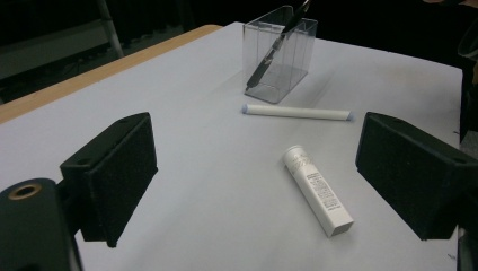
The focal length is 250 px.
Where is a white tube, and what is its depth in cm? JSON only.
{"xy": [336, 220], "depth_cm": 19.5}
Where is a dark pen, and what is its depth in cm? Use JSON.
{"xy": [253, 81], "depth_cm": 35.5}
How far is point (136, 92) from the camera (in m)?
0.392
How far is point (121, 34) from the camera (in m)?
2.111
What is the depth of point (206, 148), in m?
0.290
